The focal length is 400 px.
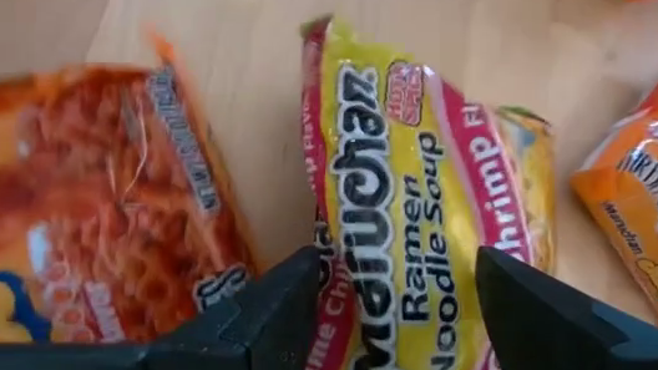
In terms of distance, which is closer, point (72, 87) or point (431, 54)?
point (72, 87)

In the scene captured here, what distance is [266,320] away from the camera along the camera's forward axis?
0.066 m

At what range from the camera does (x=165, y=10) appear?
0.486 feet

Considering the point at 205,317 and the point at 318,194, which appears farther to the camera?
the point at 318,194

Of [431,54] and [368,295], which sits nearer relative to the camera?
[368,295]

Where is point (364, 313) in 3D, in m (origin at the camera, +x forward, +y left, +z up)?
(0.092, -0.008, -0.030)

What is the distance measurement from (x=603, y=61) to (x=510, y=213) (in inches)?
6.63

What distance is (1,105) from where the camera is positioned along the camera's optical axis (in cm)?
10.4

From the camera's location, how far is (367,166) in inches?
3.99

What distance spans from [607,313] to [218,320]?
0.214ft

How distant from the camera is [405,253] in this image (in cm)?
9.7

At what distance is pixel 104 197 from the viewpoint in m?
0.100

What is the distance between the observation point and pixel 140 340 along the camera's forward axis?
3.73 inches

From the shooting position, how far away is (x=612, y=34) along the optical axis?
0.733ft

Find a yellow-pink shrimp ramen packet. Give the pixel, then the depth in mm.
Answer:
(411,199), 101 mm

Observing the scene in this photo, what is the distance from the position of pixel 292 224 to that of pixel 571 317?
0.330 ft

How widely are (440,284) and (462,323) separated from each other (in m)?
0.012

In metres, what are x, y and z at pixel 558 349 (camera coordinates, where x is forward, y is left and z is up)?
(0.065, -0.039, -0.028)
